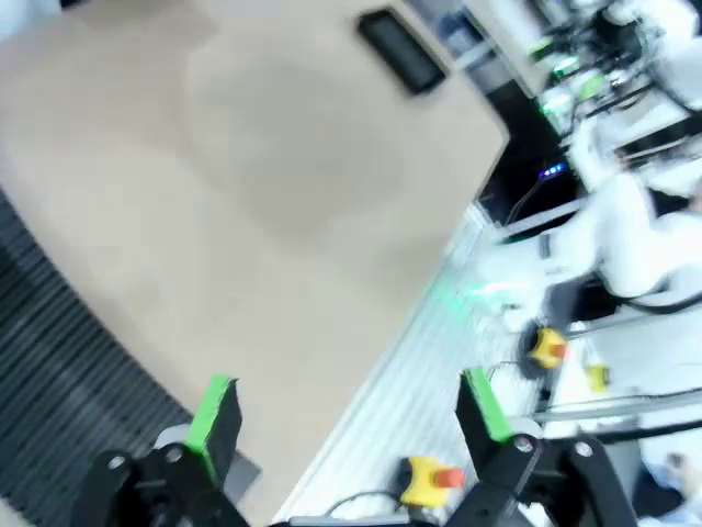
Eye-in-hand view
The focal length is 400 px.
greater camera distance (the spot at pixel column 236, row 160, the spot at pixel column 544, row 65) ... The spot at pixel column 544, row 65.
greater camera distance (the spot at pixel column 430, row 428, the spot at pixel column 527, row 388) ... The spot at pixel column 527, row 388.
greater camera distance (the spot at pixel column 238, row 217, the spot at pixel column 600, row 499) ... The spot at pixel column 238, row 217.
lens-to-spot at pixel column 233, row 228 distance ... 0.397 m.
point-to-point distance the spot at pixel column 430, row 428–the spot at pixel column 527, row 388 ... 0.336 m.
